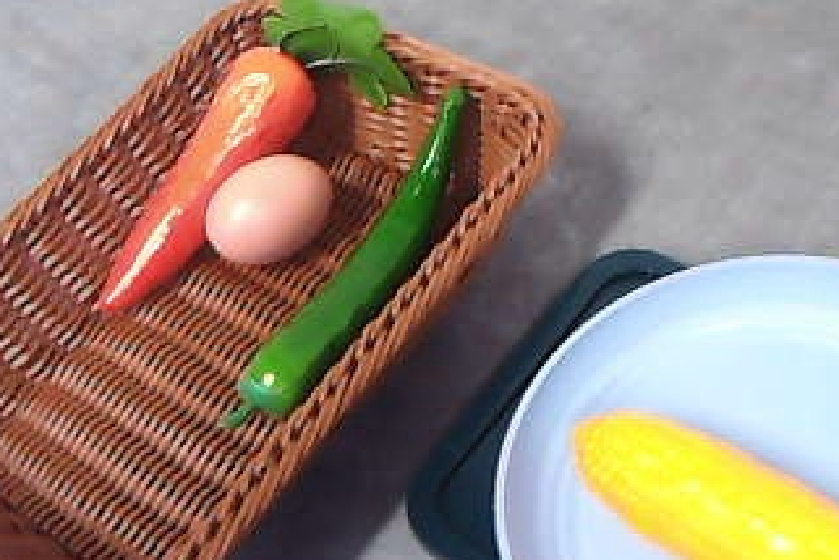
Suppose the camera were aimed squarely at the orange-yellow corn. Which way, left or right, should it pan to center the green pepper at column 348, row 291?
left
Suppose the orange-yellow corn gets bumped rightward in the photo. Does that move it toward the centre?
no
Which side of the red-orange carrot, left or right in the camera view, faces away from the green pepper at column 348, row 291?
left
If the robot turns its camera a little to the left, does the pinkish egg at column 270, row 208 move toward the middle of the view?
yes
